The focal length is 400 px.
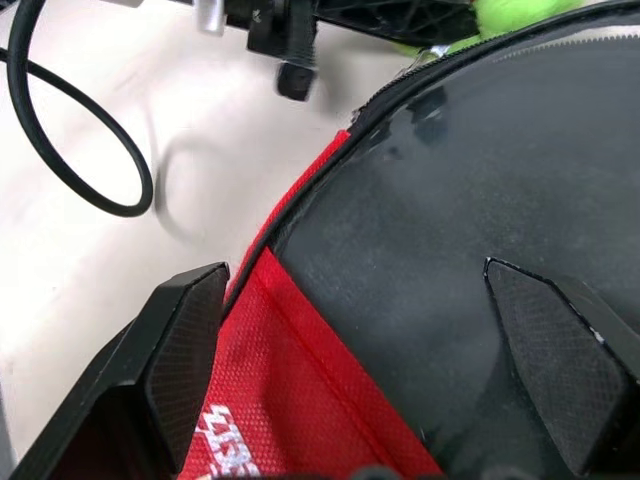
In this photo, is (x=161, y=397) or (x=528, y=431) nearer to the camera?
(x=161, y=397)

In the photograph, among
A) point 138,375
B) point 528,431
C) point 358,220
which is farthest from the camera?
point 358,220

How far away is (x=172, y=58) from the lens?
252mm

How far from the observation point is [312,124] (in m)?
0.187

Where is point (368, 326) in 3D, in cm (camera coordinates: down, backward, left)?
(2.4, -11.2, -1.5)

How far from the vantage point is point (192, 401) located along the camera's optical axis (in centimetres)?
7.6

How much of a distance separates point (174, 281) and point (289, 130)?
4.87 inches

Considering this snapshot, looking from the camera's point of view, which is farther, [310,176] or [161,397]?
[310,176]

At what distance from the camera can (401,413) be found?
102 millimetres

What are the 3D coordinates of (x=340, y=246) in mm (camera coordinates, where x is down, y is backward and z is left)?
(2, -121, -8)

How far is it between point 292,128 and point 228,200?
0.046m

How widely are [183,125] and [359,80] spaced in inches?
3.91

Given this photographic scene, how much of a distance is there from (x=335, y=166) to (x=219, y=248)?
0.065m

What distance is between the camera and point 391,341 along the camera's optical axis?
107 millimetres

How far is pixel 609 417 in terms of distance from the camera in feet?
0.202

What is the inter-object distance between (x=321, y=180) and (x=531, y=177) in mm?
65

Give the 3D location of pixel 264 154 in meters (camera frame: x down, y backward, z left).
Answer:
(-0.041, -0.189, 0.024)

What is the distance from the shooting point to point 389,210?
0.122 m

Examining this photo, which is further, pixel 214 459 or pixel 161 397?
pixel 214 459

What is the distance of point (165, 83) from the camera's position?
0.241 meters

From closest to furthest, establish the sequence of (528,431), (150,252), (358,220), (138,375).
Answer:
(138,375)
(528,431)
(358,220)
(150,252)

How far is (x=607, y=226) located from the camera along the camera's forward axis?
0.348ft

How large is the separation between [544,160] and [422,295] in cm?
5.5
